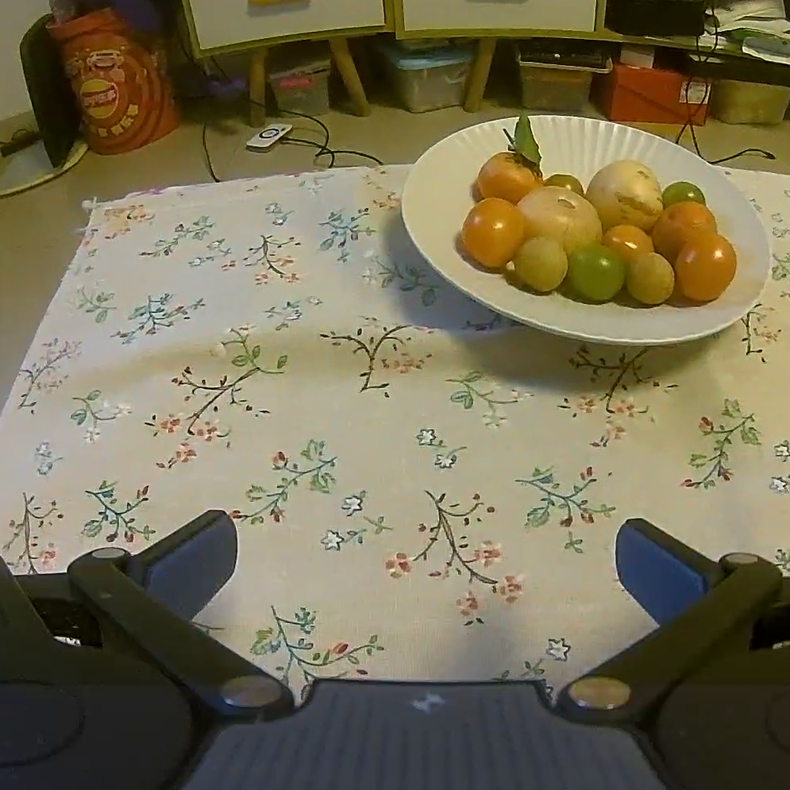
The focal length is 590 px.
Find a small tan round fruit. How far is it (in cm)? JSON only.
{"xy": [649, 283], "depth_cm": 27.5}
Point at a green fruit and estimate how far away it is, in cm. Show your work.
Pixel: (596, 271)
Edges: (575, 251), (616, 293)
Size in pixels = √((616 - 575)² + (293 - 251)²) = 59 px
Physical size ≈ 2.9 cm
Depth = focal length × physical size / size in pixels = 590 × 2.9 / 59 = 29.0 cm
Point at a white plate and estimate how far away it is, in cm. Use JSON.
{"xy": [437, 197], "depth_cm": 32.7}
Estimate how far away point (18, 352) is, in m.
0.786
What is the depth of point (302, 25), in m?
0.932
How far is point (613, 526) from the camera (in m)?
0.237
